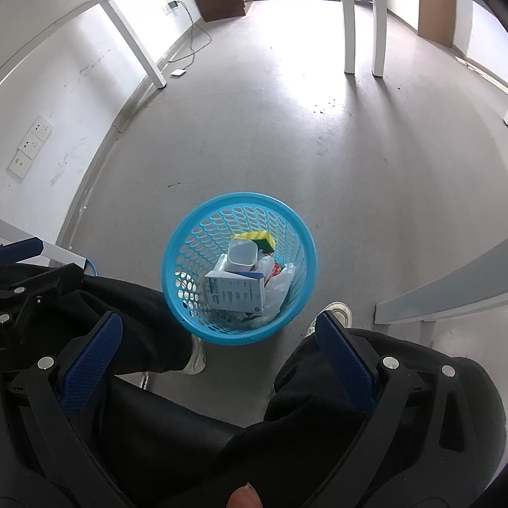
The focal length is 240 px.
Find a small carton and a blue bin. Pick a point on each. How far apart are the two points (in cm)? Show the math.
Small carton: at (229, 292), depth ≈ 44.6 cm
Blue bin: at (201, 237), depth ≈ 48.1 cm
Gap across the image ≈ 11.7 cm
Depth gap = 48.1 - 44.6 = 3.5 cm
Distance = √(gap across the image² + depth gap²) = √(11.7² + 3.5²) = 12.2 cm
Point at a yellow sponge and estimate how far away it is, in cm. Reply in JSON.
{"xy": [264, 240], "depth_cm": 48.5}
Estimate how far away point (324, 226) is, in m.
0.587
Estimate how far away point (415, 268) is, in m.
0.469
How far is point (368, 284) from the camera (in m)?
0.501
